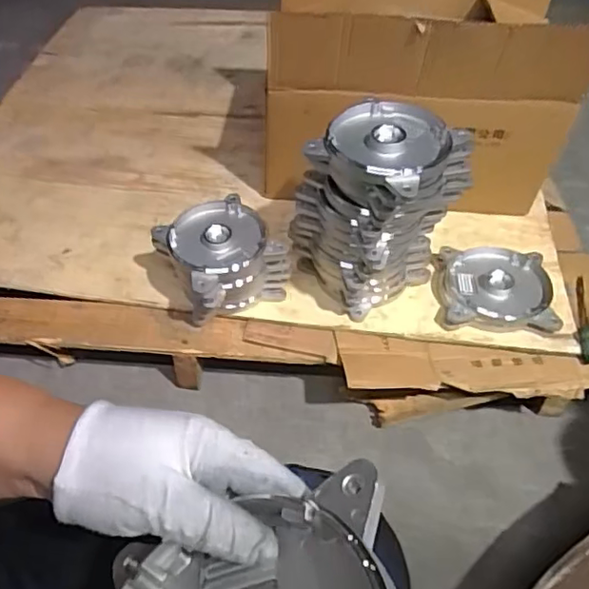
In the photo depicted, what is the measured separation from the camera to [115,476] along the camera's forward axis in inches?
9.48

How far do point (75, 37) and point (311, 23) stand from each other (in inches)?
33.15

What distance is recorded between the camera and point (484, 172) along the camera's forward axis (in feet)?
3.046

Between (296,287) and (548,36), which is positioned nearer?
(548,36)

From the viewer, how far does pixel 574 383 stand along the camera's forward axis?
0.783 m

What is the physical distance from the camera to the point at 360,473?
0.256 meters

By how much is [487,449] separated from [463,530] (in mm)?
120

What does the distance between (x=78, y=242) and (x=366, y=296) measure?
0.467m

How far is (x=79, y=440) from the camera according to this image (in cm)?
24.6

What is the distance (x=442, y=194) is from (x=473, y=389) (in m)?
0.256

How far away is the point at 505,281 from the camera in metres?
0.833

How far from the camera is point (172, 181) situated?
1014mm

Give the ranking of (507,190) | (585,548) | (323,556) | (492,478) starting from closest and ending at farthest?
(323,556)
(585,548)
(492,478)
(507,190)

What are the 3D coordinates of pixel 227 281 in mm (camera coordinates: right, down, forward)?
(-89, -18, 754)

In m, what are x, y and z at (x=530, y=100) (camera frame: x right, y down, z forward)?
(0.313, -0.262, 0.827)

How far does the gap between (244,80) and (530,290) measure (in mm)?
739

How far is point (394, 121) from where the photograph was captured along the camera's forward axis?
27.99 inches

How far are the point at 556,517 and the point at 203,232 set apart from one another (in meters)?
0.579

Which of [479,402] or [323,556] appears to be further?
[479,402]

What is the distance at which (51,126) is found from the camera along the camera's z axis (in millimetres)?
1105

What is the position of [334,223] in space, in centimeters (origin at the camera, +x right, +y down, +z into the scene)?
(4.7, -9.0, 74.1)

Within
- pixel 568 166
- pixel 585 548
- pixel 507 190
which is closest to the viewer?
pixel 585 548

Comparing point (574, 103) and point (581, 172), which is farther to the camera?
point (581, 172)
